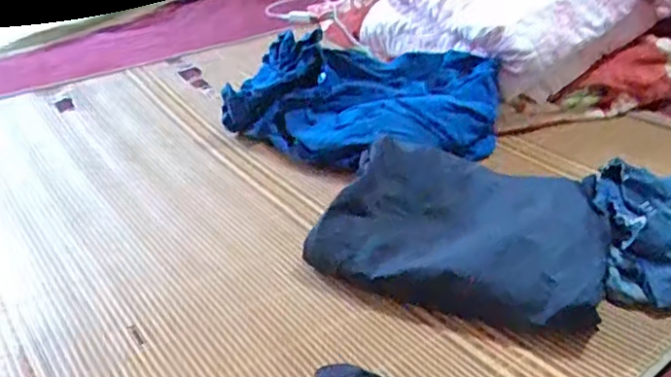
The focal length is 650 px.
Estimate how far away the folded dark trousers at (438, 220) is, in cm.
71.8
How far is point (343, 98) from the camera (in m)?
0.919
